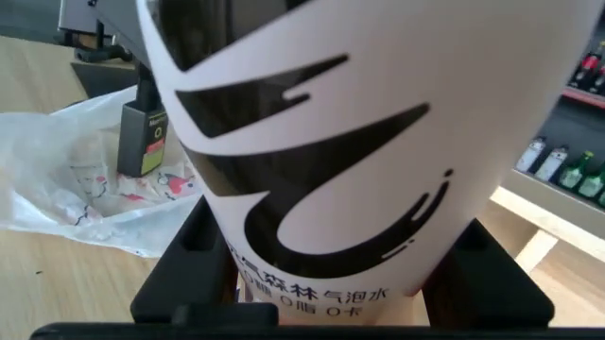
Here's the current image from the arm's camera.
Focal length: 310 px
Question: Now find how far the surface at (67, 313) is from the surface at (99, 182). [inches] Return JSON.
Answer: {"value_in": 7.3}

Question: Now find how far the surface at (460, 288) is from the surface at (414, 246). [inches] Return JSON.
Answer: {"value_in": 0.9}

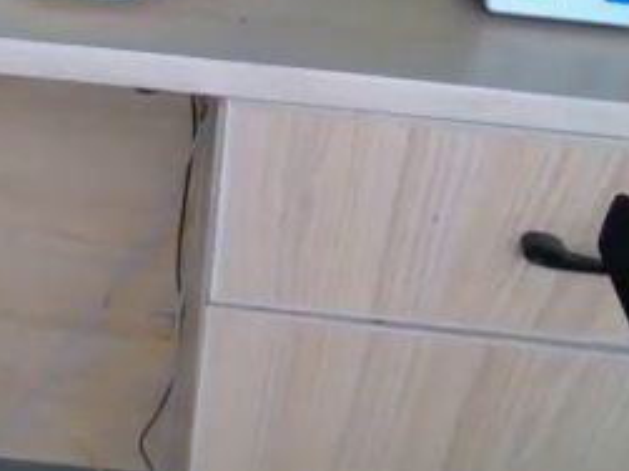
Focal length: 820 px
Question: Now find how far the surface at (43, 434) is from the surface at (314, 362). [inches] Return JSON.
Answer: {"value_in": 34.5}

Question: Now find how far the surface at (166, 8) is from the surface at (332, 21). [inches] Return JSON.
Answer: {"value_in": 3.5}

